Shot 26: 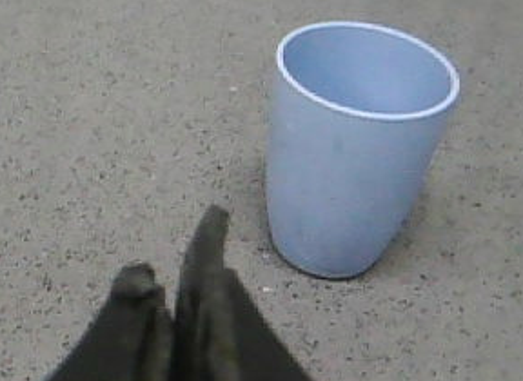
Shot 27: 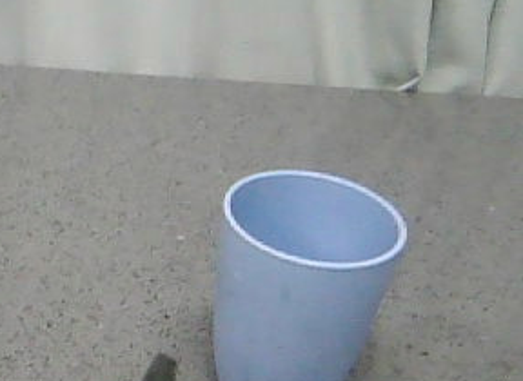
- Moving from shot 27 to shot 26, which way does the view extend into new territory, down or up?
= down
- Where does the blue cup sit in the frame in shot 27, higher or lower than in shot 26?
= lower
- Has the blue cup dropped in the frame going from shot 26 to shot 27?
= yes
